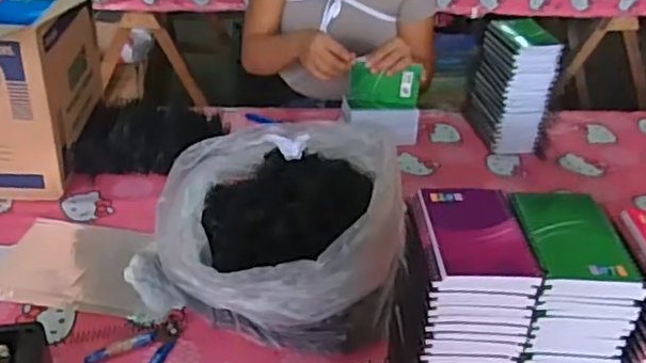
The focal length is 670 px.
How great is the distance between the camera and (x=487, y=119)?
1.29 meters

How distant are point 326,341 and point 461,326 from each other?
0.27 meters

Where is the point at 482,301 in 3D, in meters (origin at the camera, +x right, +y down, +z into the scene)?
(0.133, 0.101, 0.564)

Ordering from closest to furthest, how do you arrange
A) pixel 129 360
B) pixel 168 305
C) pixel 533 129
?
pixel 129 360 → pixel 168 305 → pixel 533 129

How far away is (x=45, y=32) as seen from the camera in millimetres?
958

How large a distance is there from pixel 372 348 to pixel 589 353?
11.05 inches

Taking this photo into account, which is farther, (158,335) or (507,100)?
(507,100)

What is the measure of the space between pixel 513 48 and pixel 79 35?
768 millimetres

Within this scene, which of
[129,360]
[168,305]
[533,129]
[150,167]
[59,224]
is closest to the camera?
[129,360]

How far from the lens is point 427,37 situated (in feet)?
4.89

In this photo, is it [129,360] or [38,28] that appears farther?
[38,28]

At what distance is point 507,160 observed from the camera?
4.168ft

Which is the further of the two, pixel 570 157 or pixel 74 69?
pixel 570 157

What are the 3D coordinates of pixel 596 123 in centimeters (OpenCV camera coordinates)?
(58.1, -12.4, 143.5)

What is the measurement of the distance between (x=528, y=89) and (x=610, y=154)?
0.25 meters

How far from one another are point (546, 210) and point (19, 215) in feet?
2.62

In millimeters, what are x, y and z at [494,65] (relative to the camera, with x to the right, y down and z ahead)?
(327, -221, 1281)

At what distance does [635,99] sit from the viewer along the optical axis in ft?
8.87

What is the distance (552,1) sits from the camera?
2.40 meters

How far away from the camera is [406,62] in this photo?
49.75 inches

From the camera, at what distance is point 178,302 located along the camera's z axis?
90.3cm

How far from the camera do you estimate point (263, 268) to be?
771 millimetres

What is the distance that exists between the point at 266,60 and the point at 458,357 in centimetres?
93.7
